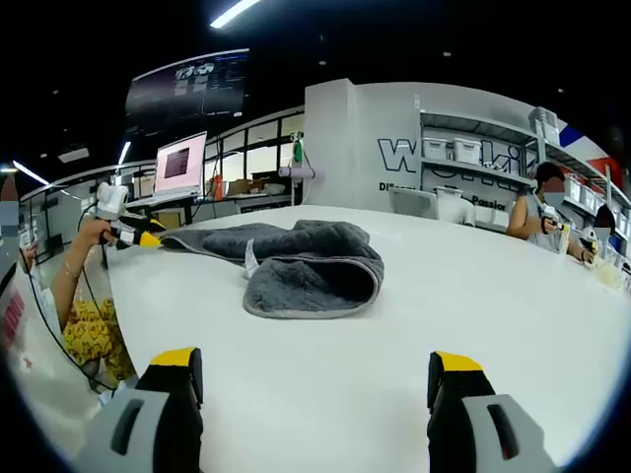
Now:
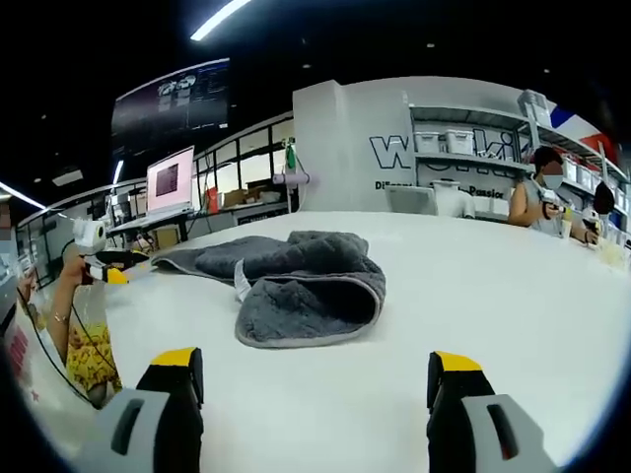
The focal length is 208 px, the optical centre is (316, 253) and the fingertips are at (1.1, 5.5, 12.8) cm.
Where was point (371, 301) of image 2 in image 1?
[371, 282]
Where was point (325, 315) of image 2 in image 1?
[328, 293]
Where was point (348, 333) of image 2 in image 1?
[348, 309]
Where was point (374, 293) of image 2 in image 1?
[373, 275]
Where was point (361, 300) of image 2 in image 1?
[361, 280]
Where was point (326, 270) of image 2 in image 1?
[331, 253]
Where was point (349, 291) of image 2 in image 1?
[351, 272]
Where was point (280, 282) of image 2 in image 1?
[287, 262]
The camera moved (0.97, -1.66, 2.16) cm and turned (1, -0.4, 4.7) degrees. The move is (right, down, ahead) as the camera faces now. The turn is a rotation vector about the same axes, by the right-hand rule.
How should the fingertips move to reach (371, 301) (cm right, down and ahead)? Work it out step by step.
Same point in image 1: (371, 282)
Lens distortion: small
With the camera's turn undone = (371, 282) rotated by (-1, 0.4, -4.7) degrees = (375, 281)
Parallax in y = 281 − 301 = -20 px
Pixels from centre = 281 − 253 = 28 px
Depth = (focal length × move down − pixels from centre × move ahead) ÷ parallax = (208 × (-1.66) − 28 × 2.16) ÷ (-20) = (-345.28 − 60.48) ÷ (-20) = -405.76 ÷ (-20) = 20.3 cm
Right of the camera ≈ 5.7 cm
Down from the camera ≈ 4.8 cm
From the fingertips = (right, down, depth) − fingertips = (5.7, 4.8, 20.3) − (1.1, 5.5, 12.8) = (4.6, -0.7, 7.5) cm
Would closing now pinch that exact spot? no
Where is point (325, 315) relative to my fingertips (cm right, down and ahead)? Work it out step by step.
Same point in image 1: (328, 293)
Lens distortion: too large to triangulate
Depth ≈ 20.9 cm
Right of the camera ≈ 1.0 cm
Down from the camera ≈ 6.5 cm
From the fingertips = (right, down, depth) − fingertips = (1.0, 6.5, 20.9) − (1.1, 5.5, 12.8) = (-0.1, 1.0, 8.1) cm
Would closing now pinch that exact spot? no
